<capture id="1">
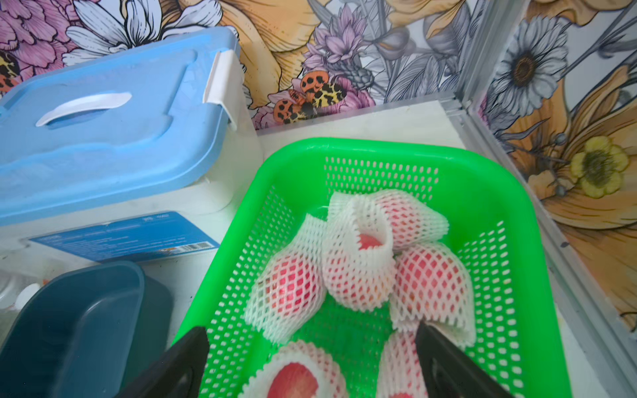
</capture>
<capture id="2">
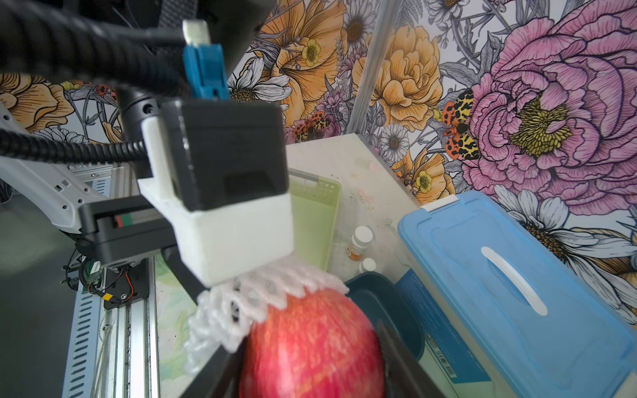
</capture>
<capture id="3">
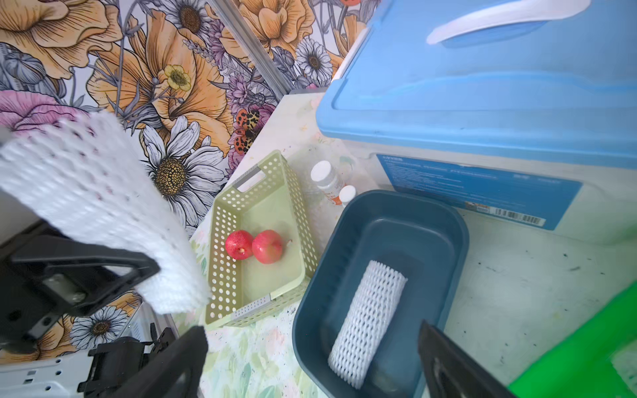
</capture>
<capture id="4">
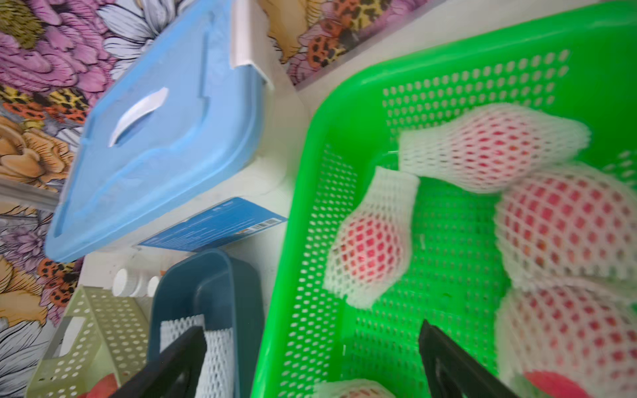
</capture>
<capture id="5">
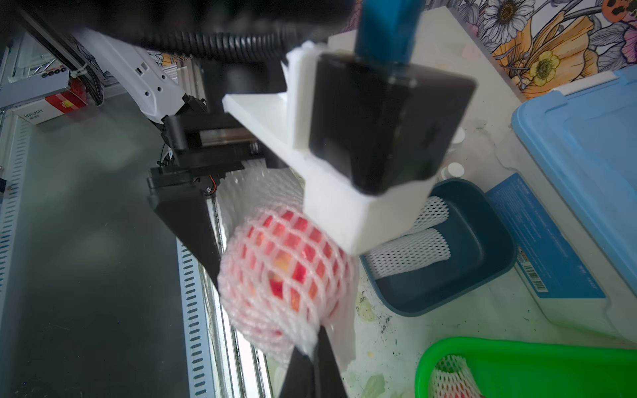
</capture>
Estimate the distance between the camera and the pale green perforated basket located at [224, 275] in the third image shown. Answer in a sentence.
Relative to the camera, the pale green perforated basket located at [224, 275] in the third image shown sits at a depth of 44.8 cm.
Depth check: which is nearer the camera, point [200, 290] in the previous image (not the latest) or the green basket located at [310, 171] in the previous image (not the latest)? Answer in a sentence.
Of the green basket located at [310, 171] in the previous image (not the latest) and point [200, 290] in the previous image (not the latest), the one nearer the lens is the green basket located at [310, 171] in the previous image (not the latest).
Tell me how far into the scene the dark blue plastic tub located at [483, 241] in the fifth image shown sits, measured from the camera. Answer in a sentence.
The dark blue plastic tub located at [483, 241] in the fifth image shown lies at roughly 41.2 cm from the camera.
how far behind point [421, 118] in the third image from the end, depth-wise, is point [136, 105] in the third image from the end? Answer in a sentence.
The additional distance from the camera to point [136, 105] in the third image from the end, beyond point [421, 118] in the third image from the end, is 35.6 cm.
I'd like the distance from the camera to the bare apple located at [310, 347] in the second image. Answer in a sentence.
The camera is separated from the bare apple located at [310, 347] in the second image by 7.5 cm.
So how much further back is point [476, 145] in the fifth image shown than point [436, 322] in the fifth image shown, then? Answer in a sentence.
The extra depth of point [476, 145] in the fifth image shown over point [436, 322] in the fifth image shown is 11.4 cm.
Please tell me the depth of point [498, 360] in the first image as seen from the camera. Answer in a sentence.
Seen from the camera, point [498, 360] in the first image lies at a depth of 16.4 cm.
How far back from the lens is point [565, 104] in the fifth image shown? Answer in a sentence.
The camera sees point [565, 104] in the fifth image shown at a depth of 30.5 cm.
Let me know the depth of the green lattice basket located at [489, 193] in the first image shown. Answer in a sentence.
Along the camera's viewing axis, the green lattice basket located at [489, 193] in the first image shown is 21.0 cm out.
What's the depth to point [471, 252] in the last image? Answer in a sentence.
The distance from the camera to point [471, 252] in the last image is 41.9 cm.
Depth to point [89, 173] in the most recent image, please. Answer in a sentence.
Point [89, 173] in the most recent image appears at a camera distance of 51.3 cm.
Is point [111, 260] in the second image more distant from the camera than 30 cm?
No.
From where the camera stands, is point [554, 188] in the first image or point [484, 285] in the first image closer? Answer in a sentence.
Of point [554, 188] in the first image and point [484, 285] in the first image, the one in front from the camera's view is point [484, 285] in the first image.
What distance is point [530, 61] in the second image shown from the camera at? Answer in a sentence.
The z-distance from the camera to point [530, 61] in the second image shown is 42.2 cm.
